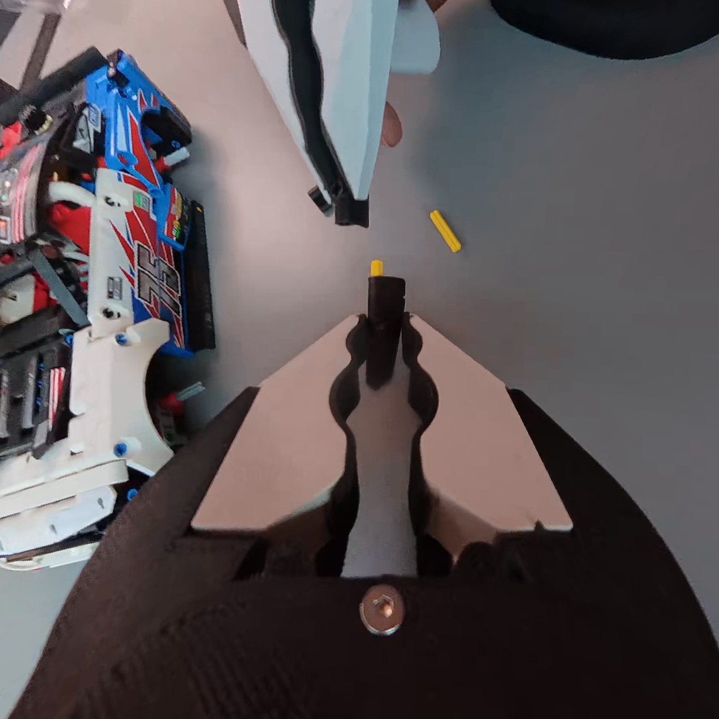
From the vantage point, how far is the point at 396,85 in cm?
20.4

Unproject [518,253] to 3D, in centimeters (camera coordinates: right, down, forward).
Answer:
(7.0, -4.6, 15.7)

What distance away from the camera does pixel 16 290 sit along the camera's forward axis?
0.767 ft

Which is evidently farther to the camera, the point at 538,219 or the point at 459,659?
the point at 538,219

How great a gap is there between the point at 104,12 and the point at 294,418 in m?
0.467

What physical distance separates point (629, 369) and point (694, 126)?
0.104 metres

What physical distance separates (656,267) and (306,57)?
14.9 centimetres

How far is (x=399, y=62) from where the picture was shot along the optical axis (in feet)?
0.434

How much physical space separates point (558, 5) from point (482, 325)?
0.151 meters

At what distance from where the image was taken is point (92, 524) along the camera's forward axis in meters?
0.165

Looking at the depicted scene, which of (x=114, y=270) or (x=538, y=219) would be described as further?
(x=114, y=270)

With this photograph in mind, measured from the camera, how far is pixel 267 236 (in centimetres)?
21.5

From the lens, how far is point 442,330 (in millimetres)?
162

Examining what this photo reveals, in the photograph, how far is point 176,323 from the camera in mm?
206

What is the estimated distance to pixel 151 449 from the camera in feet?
0.531

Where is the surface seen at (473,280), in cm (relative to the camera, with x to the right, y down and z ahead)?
(5.1, -3.5, 16.2)

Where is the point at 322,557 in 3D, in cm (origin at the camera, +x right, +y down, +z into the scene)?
(-1.4, 8.2, 15.9)

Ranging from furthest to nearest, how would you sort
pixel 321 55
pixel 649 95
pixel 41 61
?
pixel 41 61, pixel 649 95, pixel 321 55

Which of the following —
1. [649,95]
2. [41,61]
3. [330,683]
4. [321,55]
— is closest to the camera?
[330,683]

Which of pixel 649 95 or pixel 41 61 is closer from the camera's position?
pixel 649 95

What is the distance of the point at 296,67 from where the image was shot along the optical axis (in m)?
0.129

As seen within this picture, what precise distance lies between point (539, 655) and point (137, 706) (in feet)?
0.153

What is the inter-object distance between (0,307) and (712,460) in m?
0.338
